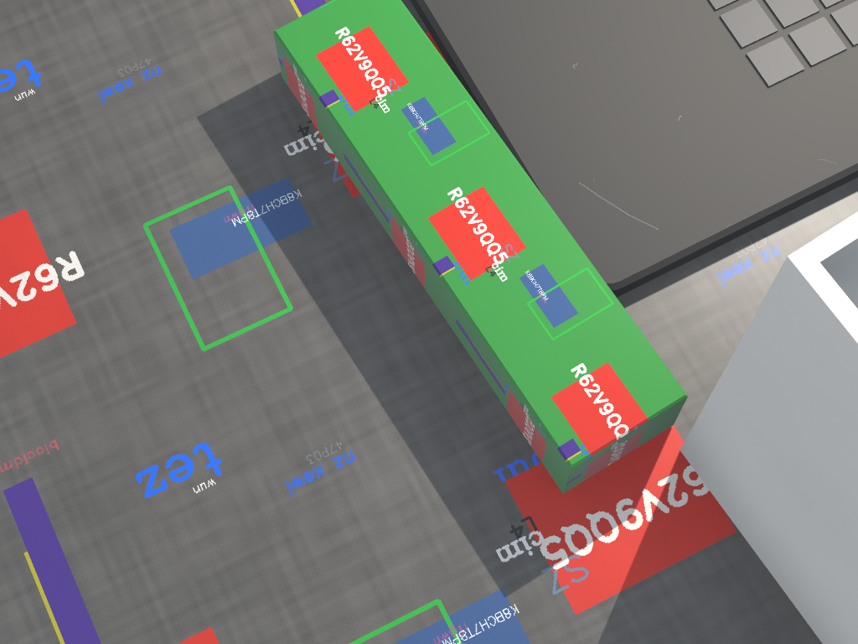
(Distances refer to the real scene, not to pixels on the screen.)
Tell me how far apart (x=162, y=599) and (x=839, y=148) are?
29.3cm

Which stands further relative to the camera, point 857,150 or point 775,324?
point 857,150

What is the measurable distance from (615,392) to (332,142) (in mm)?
147

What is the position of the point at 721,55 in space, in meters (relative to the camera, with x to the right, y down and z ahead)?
(0.111, -0.101, 0.552)

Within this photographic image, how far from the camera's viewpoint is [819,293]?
0.347 m

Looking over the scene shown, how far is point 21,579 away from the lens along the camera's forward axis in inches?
19.48

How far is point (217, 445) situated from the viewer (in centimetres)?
51.1

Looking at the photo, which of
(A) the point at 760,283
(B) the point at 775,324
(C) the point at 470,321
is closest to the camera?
(B) the point at 775,324

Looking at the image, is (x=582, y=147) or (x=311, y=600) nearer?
(x=311, y=600)

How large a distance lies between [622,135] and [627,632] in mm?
182

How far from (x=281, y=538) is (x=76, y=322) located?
0.111 metres

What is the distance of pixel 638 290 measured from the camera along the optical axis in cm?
53.1

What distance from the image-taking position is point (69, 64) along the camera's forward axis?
1.860 ft

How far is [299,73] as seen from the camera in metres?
0.529

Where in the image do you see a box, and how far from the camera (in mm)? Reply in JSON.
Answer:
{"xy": [479, 236], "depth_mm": 501}

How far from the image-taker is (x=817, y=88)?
547mm

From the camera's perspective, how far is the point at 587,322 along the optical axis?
0.490 metres

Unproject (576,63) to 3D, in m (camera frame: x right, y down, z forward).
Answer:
(0.056, -0.098, 0.551)
